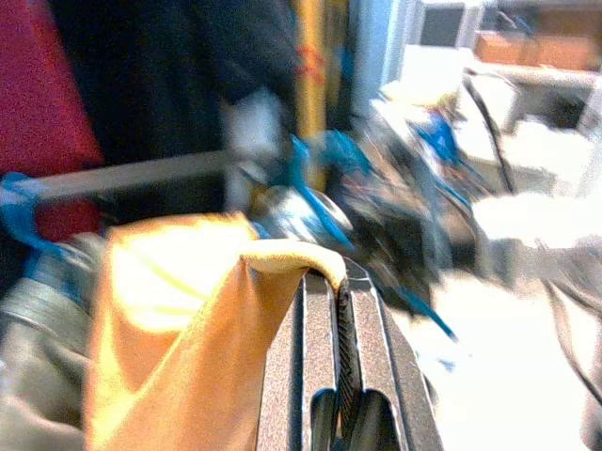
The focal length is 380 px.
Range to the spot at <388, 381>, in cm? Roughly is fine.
7 cm
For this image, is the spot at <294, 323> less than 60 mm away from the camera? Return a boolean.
false
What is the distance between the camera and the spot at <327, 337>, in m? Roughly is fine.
0.07 m
